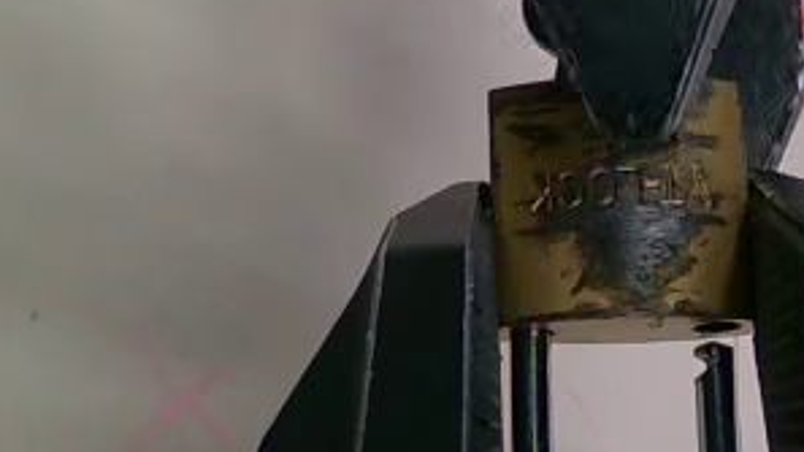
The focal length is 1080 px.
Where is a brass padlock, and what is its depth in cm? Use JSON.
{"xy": [618, 231], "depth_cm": 9.1}
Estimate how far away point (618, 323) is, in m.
0.09
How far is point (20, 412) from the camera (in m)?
0.17
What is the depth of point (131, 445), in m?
0.18
